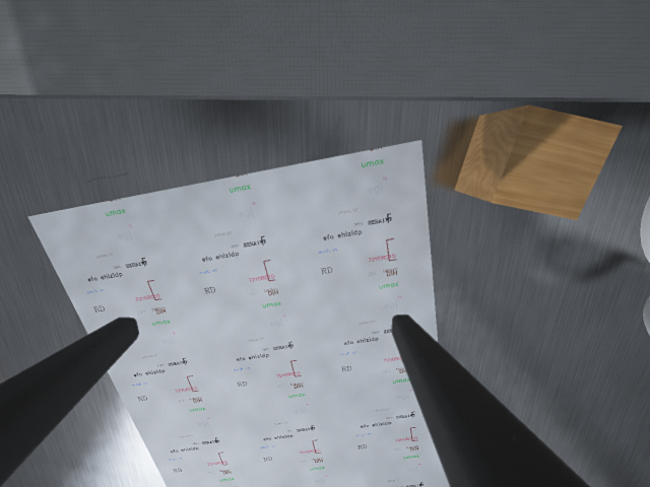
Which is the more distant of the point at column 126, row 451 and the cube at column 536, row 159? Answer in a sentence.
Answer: It's the point at column 126, row 451.
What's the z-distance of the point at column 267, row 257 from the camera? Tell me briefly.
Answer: 16.2 centimeters from the camera.
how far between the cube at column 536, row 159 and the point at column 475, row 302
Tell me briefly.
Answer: roughly 9.0 centimeters
